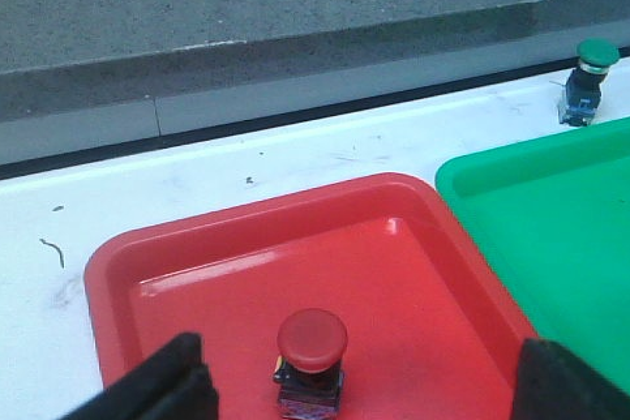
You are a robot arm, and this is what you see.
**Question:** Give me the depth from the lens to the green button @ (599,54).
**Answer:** 58.7 cm

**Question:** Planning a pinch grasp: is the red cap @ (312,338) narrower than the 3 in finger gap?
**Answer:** yes

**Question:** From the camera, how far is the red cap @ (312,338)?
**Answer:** 34.7 cm

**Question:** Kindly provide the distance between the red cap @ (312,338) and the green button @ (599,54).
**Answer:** 40.4 cm

